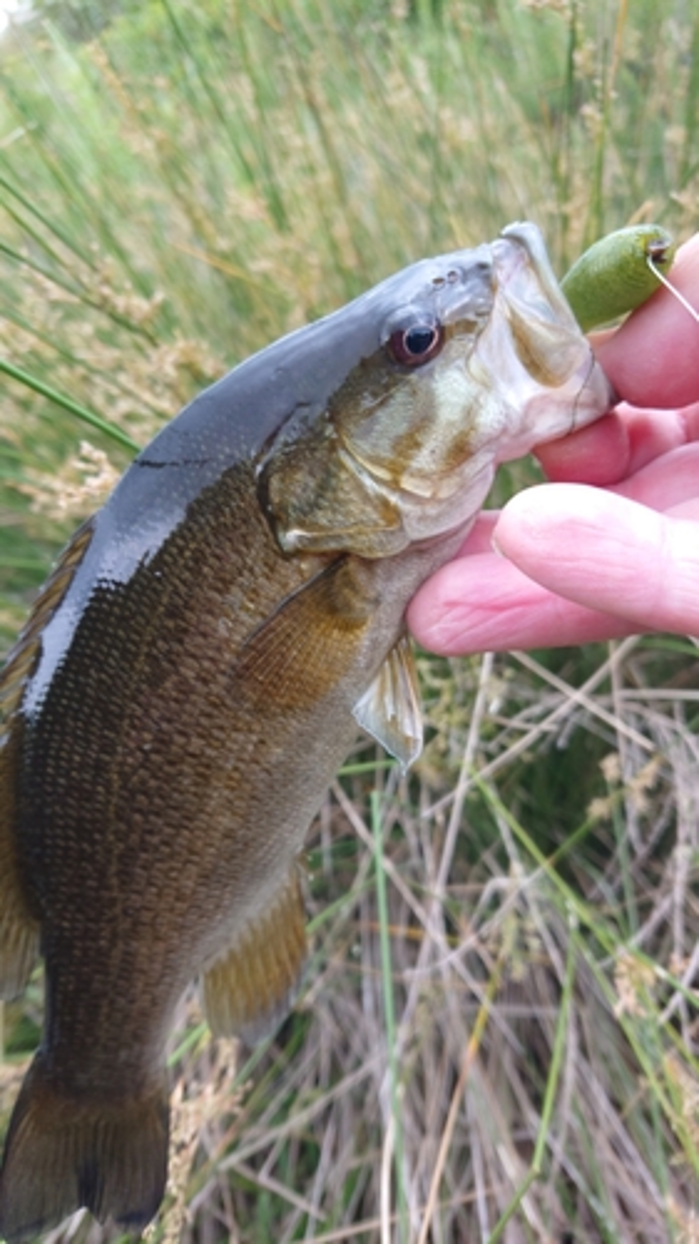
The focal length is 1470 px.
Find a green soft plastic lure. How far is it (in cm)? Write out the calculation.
Position in the image: (618, 274)
Endpoints: (573, 309), (667, 232)
Size in pixels = √((667 - 573)² + (309 - 232)²) = 122 px
Real size ≈ 2.6 cm
Distance = focal length · real size / size in pixels = 1470 · 2.6 / 122 = 31.3 cm
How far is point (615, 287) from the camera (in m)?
0.315
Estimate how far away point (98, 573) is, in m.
0.326
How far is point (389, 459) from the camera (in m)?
0.323
